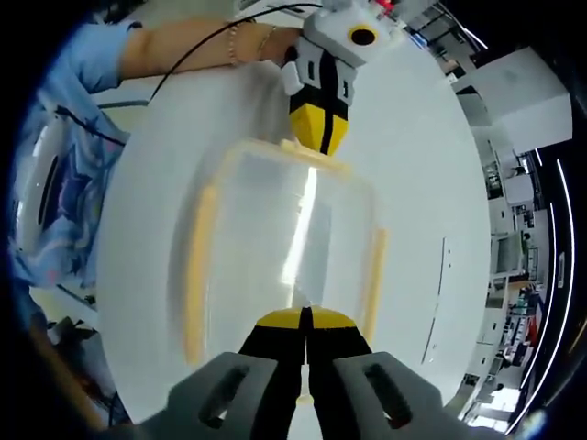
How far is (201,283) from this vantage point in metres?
0.166

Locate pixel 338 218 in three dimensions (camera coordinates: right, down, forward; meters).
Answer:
(0.044, -0.006, 0.239)

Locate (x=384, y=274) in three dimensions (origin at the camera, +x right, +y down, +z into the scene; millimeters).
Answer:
(119, 76, 262)

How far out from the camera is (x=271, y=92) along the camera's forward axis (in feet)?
0.731

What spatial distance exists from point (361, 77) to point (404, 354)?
57.0 centimetres

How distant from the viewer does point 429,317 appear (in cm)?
31.1

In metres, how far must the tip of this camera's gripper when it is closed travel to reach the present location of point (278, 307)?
0.086

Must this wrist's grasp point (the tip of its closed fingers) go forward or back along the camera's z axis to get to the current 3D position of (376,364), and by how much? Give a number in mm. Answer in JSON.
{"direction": "back", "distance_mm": 76}

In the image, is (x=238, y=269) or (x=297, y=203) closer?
(x=238, y=269)

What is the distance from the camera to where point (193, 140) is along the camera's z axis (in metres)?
0.177

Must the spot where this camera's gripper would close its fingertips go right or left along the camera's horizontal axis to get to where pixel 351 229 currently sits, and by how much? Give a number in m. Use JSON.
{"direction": "right", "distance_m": 0.051}

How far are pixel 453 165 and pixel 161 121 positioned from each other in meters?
0.695

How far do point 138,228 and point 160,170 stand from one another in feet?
0.217

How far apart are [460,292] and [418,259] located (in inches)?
11.34

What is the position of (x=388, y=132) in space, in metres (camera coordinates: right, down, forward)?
(0.159, -0.172, 0.312)

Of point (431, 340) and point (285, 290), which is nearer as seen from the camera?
point (285, 290)

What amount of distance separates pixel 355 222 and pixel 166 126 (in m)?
0.268

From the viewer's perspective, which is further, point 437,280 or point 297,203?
point 437,280

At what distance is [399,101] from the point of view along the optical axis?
362mm

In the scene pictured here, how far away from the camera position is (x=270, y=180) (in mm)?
209

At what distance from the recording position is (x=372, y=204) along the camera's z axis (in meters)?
0.267

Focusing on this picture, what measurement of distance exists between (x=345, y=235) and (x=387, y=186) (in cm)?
11.9

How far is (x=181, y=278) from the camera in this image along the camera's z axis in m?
0.159

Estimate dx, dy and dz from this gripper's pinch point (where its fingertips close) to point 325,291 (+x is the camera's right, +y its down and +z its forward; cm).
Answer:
(1.4, 2.5, 9.3)

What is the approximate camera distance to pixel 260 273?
0.192 metres

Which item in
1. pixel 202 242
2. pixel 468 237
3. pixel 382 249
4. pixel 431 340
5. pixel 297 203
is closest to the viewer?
pixel 202 242

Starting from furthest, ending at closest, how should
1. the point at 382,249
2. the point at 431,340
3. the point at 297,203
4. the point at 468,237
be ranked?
the point at 468,237
the point at 431,340
the point at 382,249
the point at 297,203
